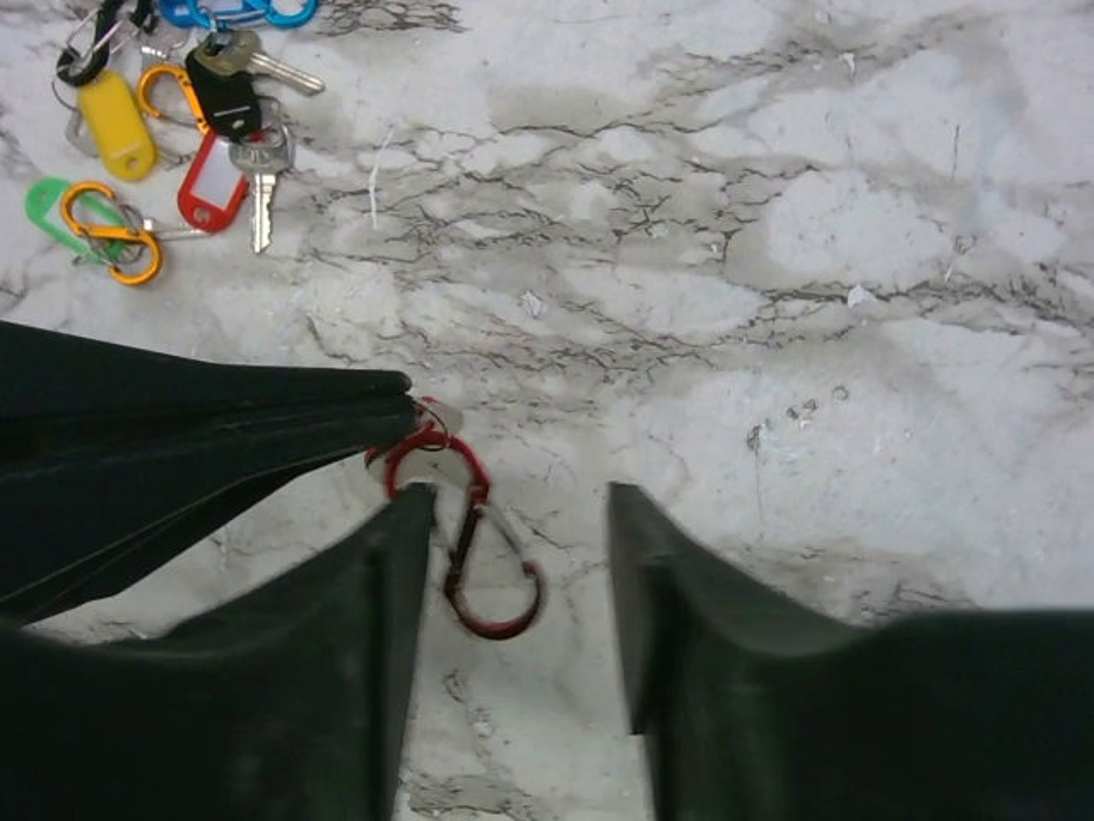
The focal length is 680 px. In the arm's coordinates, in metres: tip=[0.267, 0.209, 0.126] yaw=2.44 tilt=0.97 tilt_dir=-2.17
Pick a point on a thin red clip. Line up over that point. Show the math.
Thin red clip: at (453, 577)
Spot straight below the gripper: (566, 483)
Error right in the picture ≈ -0.044 m
Error up in the picture ≈ -0.036 m
Picture right, in the arm's axes = (cos(yaw), sin(yaw)) = (cos(2.44), sin(2.44)) = (-0.764, 0.645)
Picture up, in the arm's axes = (-sin(yaw), cos(yaw)) = (-0.645, -0.764)
Move = error right · picture right + error up · picture up = -0.044 · (-0.764, 0.645) + (-0.036) · (-0.645, -0.764) = (0.057, -0.001) m
Target = tip + move = (0.267, 0.209) + (0.057, -0.001) = (0.324, 0.208) m
Distance to move = √(0.057² + (-0.001)²) = 0.057 m
Lined up to begin with (within 0.02 m)? 0.057 ≥ 0.02, so no
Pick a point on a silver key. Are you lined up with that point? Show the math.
Silver key: at (264, 158)
Spot straight below the gripper: (566, 483)
Error right in the picture ≈ -0.124 m
Error up in the picture ≈ 0.132 m
Picture right, in the arm's axes = (cos(yaw), sin(yaw)) = (cos(2.44), sin(2.44)) = (-0.764, 0.645)
Picture up, in the arm's axes = (-sin(yaw), cos(yaw)) = (-0.645, -0.764)
Move = error right · picture right + error up · picture up = -0.124 · (-0.764, 0.645) + 0.132 · (-0.645, -0.764) = (0.010, -0.181) m
Target = tip + move = (0.267, 0.209) + (0.010, -0.181) = (0.277, 0.028) m
Distance to move = √(0.010² + (-0.181)²) = 0.181 m
Lined up (within 0.02 m)? 0.181 ≥ 0.02, so no
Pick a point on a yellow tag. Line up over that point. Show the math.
Yellow tag: at (108, 106)
Spot straight below the gripper: (566, 483)
Error right in the picture ≈ -0.191 m
Error up in the picture ≈ 0.157 m
Picture right, in the arm's axes = (cos(yaw), sin(yaw)) = (cos(2.44), sin(2.44)) = (-0.764, 0.645)
Picture up, in the arm's axes = (-sin(yaw), cos(yaw)) = (-0.645, -0.764)
Move = error right · picture right + error up · picture up = -0.191 · (-0.764, 0.645) + 0.157 · (-0.645, -0.764) = (0.045, -0.243) m
Target = tip + move = (0.267, 0.209) + (0.045, -0.243) = (0.312, -0.034) m
Distance to move = √(0.045² + (-0.243)²) = 0.247 m
Lined up to begin with (within 0.02 m)? 0.247 ≥ 0.02, so no
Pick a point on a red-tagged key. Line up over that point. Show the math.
Red-tagged key: at (214, 187)
Spot straight below the gripper: (566, 483)
Error right in the picture ≈ -0.143 m
Error up in the picture ≈ 0.120 m
Picture right, in the arm's axes = (cos(yaw), sin(yaw)) = (cos(2.44), sin(2.44)) = (-0.764, 0.645)
Picture up, in the arm's axes = (-sin(yaw), cos(yaw)) = (-0.645, -0.764)
Move = error right · picture right + error up · picture up = -0.143 · (-0.764, 0.645) + 0.120 · (-0.645, -0.764) = (0.032, -0.184) m
Target = tip + move = (0.267, 0.209) + (0.032, -0.184) = (0.299, 0.025) m
Distance to move = √(0.032² + (-0.184)²) = 0.187 m
Lined up to begin with (within 0.02 m)? 0.187 ≥ 0.02, so no
